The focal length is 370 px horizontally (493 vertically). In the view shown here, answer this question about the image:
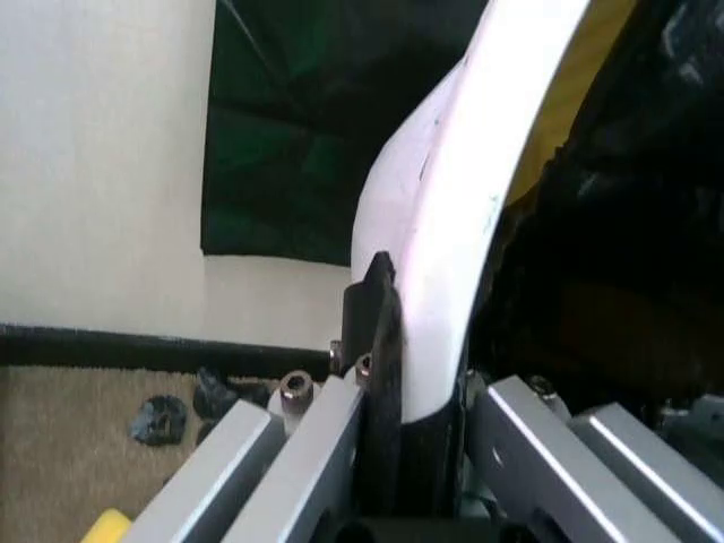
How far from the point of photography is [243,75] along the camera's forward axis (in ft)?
0.971

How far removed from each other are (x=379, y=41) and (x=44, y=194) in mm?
314

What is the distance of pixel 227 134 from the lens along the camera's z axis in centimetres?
31.7

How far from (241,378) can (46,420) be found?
22.4 centimetres

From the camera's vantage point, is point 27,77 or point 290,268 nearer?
point 27,77

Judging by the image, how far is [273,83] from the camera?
303 millimetres

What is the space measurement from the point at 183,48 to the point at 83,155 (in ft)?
0.386

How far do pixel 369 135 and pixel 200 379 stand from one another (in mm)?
354

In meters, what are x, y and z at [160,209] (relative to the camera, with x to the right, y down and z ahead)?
(-0.198, -0.048, 0.363)

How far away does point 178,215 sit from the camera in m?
0.372

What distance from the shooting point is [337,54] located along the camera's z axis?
0.303 metres

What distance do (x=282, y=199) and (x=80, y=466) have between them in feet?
1.073

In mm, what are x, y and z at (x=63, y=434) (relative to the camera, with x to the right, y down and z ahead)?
(-343, 140, 421)

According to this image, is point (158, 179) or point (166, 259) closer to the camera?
point (158, 179)

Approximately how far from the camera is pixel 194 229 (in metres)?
0.388

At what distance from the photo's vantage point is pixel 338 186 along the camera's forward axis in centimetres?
36.6

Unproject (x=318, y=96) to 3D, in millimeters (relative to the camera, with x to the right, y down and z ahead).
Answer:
(-35, -115, 317)

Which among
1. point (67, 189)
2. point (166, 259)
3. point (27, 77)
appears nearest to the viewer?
point (27, 77)

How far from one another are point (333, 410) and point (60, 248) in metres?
0.409

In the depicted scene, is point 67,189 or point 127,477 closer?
point 67,189

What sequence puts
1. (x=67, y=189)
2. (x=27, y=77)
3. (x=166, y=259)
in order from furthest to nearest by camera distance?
(x=166, y=259), (x=67, y=189), (x=27, y=77)

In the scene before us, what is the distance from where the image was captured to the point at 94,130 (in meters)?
0.308

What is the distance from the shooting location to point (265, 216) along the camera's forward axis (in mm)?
364
